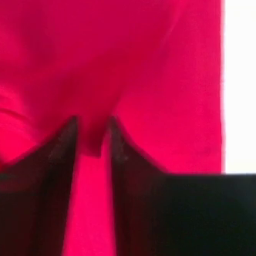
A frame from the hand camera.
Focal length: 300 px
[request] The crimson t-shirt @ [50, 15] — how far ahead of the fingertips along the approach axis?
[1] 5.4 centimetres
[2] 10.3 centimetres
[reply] 1
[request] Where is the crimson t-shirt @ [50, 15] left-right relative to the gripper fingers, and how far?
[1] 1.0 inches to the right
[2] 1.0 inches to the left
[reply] 2
